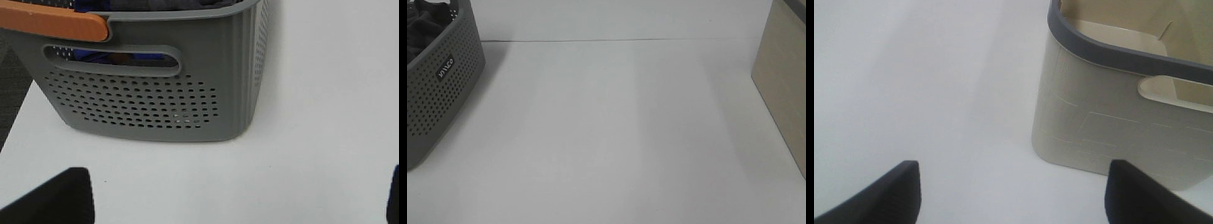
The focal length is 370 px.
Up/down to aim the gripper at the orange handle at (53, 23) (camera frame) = up
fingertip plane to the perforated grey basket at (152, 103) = 24.9cm
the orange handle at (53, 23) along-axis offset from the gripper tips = 19.5cm
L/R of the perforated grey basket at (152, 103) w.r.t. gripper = left
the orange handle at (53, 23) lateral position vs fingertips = left by 14.3cm
